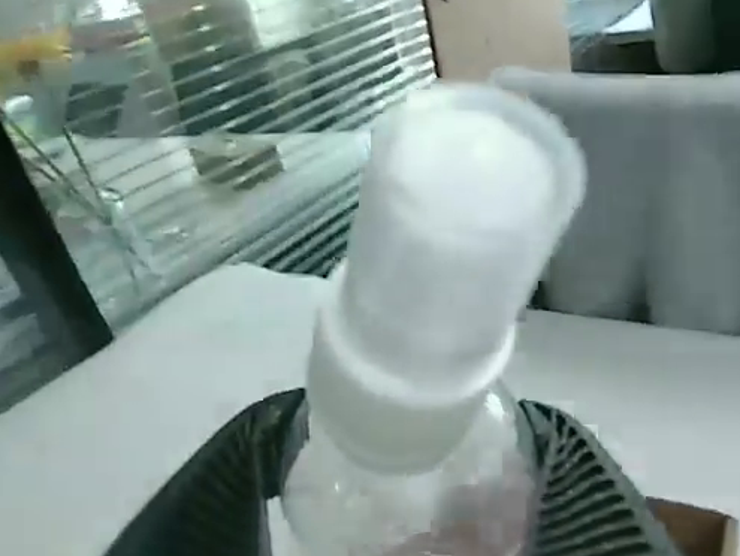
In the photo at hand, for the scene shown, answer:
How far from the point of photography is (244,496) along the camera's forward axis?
100 millimetres

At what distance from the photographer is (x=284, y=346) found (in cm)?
60.4

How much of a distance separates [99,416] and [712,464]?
18.40 inches

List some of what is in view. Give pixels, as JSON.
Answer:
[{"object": "capped bottle", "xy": [414, 513]}]

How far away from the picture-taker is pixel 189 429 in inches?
20.85

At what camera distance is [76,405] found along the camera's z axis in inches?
23.48

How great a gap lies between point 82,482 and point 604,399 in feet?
1.253

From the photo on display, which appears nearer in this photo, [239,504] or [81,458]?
[239,504]

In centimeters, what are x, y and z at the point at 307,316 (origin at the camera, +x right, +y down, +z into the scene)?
(-5.9, 3.6, 63.9)

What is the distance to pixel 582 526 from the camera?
3.51 inches

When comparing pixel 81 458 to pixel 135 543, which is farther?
pixel 81 458

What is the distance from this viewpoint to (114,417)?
0.567m

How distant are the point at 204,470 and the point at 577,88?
1.403ft

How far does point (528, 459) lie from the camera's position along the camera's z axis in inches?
4.36

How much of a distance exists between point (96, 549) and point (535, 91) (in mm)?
432

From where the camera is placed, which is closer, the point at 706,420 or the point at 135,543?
the point at 135,543

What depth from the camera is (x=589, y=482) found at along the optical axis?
97mm

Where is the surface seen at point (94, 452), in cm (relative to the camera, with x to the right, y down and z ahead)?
(-21.1, 13.5, 53.3)
